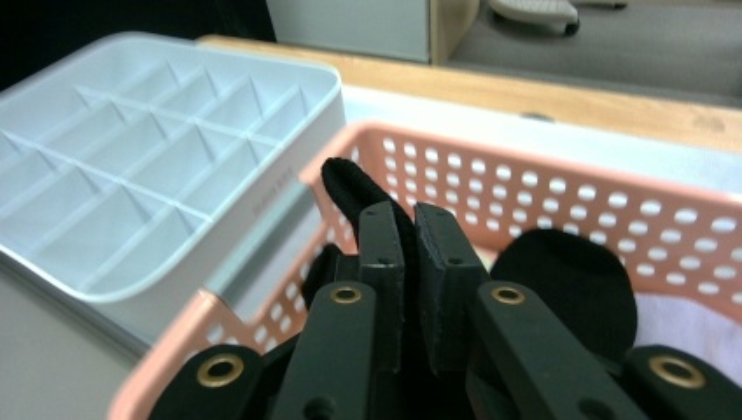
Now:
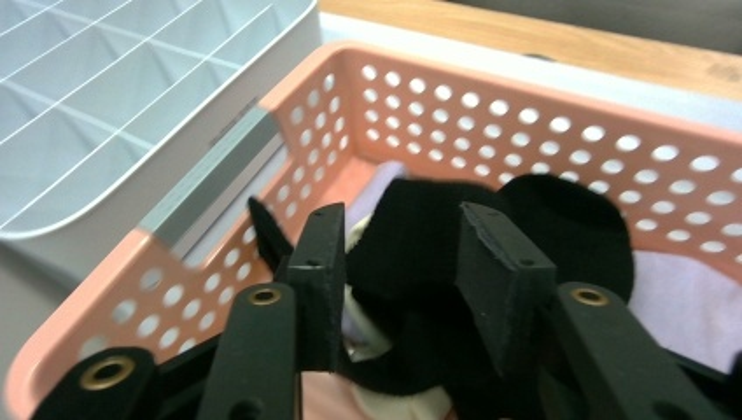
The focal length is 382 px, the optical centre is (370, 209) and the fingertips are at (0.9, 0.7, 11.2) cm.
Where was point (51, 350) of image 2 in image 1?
[141, 394]
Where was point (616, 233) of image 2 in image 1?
[618, 278]
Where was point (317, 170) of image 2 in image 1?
[346, 230]
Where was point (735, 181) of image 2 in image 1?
[715, 229]
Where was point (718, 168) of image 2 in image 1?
[697, 218]
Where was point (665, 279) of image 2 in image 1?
[667, 319]
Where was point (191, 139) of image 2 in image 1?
[240, 207]
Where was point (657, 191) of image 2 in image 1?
[649, 240]
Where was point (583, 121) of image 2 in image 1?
[576, 181]
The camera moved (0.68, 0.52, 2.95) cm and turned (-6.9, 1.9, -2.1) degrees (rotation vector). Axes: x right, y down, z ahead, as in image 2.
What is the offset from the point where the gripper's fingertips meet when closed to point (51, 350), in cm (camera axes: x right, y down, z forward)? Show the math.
In image 1: (141, 394)
Lens distortion: small
With the camera's turn undone = (141, 394) rotated by (6.9, -1.9, 2.1) degrees = (129, 335)
Disparity in x = 129 - 51 = 78 px
Pixels from centre = 129 - 370 = -241 px
Depth = (focal length * move right - pixels from centre * move ahead) / disparity = (382 * 0.68 - (-241) * 2.95) / 78 = (259.76 - (-710.95)) / 78 = 970.71 / 78 = 12.4 cm
Right of the camera = (x - centre x) * depth / focal length = (51 - 370) * 12.4 / 382 = -10.4 cm
Down from the camera = (y - centre y) * depth / focal length = (350 - 209) * 12.4 / 382 = 4.6 cm
Offset = (right, down, depth) - fingertips = (-10.4, 4.6, 12.4) - (0.9, 0.7, 11.2) = (-11.3, 3.9, 1.2) cm
If I closed now, would that point be between the fingertips? no
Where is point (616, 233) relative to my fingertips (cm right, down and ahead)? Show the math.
In image 1: (618, 278)
Lens distortion: small
With the camera's turn undone = (618, 278) rotated by (6.9, -1.9, 2.1) degrees = (595, 239)
Disparity in x = 595 - 616 = -21 px
Pixels from centre = 595 - 370 = 225 px
Depth = (focal length * move right - pixels from centre * move ahead) / disparity = (382 * 0.68 - 225 * 2.95) / (-21) = (259.76 - 663.75) / (-21) = -403.99 / (-21) = 19.2 cm
Right of the camera = (x - centre x) * depth / focal length = (616 - 370) * 19.2 / 382 = 12.4 cm
Down from the camera = (y - centre y) * depth / focal length = (233 - 209) * 19.2 / 382 = 1.2 cm
Offset = (right, down, depth) - fingertips = (12.4, 1.2, 19.2) - (0.9, 0.7, 11.2) = (11.5, 0.5, 8.0) cm
If I closed now, would that point be between the fingertips? no
